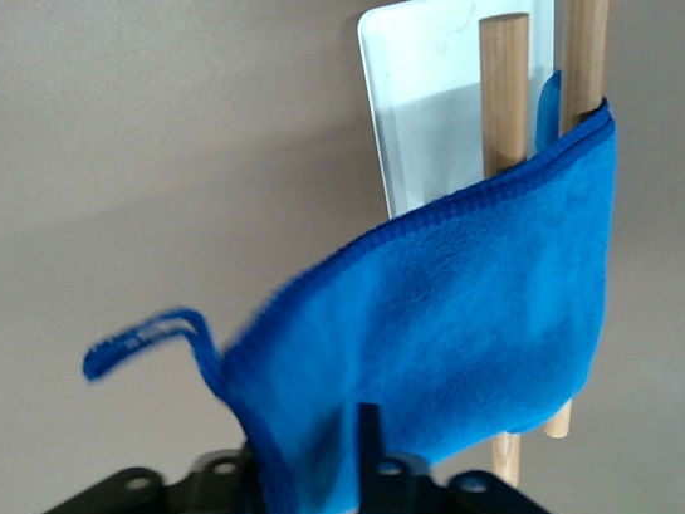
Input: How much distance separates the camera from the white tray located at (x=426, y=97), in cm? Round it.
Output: The depth is 29 cm.
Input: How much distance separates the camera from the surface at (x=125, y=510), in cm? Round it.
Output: The depth is 10 cm.
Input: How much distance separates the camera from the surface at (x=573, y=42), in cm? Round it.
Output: The depth is 18 cm.
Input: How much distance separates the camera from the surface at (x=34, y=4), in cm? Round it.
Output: The depth is 26 cm.
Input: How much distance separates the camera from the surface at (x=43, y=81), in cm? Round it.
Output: The depth is 27 cm.
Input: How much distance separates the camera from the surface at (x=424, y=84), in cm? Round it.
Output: The depth is 28 cm.
